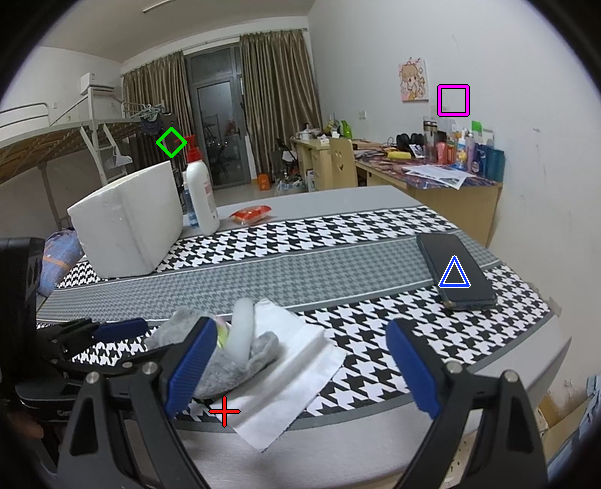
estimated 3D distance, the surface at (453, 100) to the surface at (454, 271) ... 118.2 centimeters
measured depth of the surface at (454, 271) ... 24.2 centimeters
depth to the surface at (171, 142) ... 281.2 centimeters
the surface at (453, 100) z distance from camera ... 80.2 centimeters
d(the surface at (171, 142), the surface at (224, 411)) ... 378.6 centimeters
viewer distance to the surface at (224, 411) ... 13.2 centimeters
